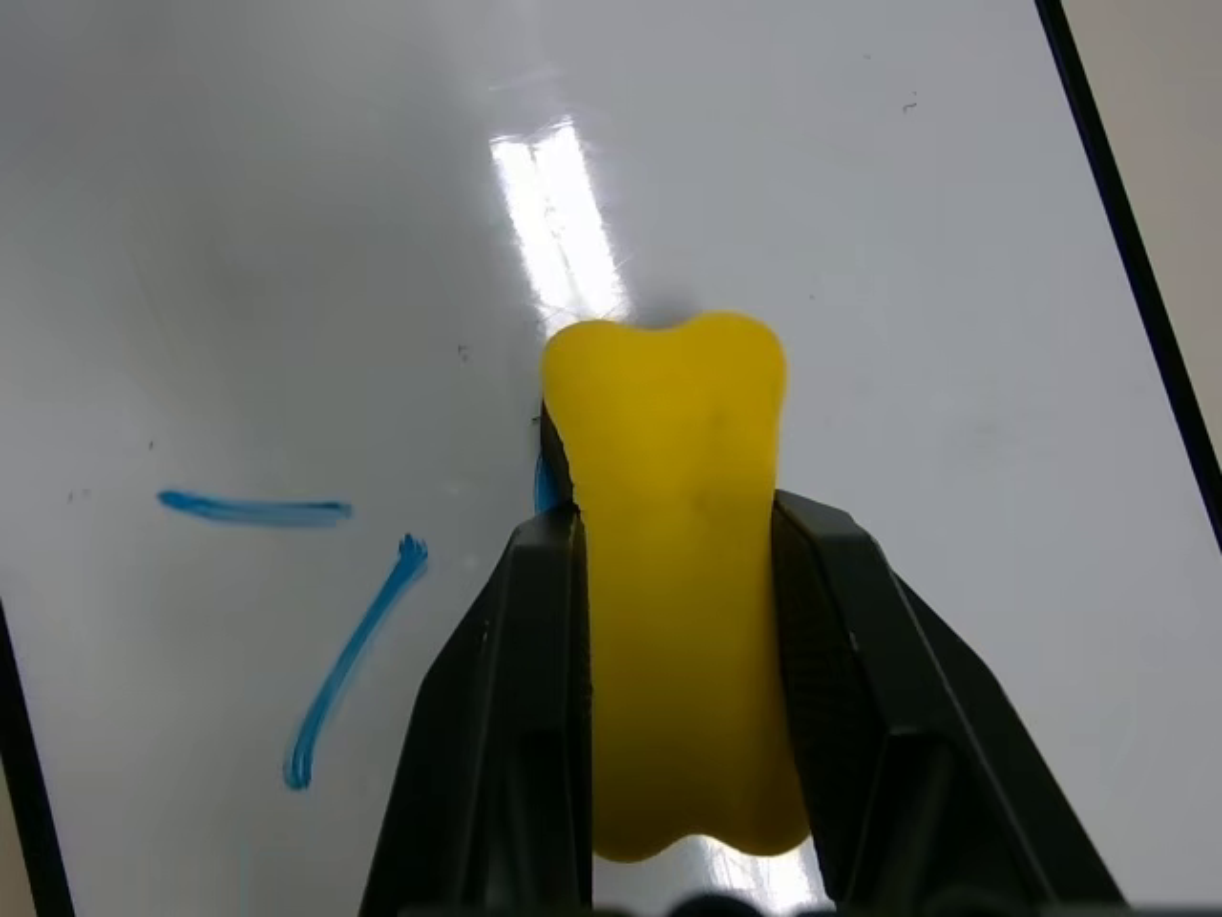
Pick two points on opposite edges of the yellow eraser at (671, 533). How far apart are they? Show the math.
Real size ≈ 5.9 cm
Opposite edges: (661, 331), (687, 833)
Apparent size = √((687 - 661)² + (833 - 331)²) = 503 px
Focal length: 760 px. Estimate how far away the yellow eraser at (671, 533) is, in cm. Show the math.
Distance from the camera = focal length · real size / apparent size = 760 · 5.9 / 503 = 8.9 cm
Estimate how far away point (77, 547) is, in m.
0.11
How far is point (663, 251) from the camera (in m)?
0.12
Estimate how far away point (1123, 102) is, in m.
0.13
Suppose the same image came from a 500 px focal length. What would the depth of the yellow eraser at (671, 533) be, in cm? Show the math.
Distance from the camera = focal length · real size / apparent size = 500 · 5.9 / 503 = 5.9 cm
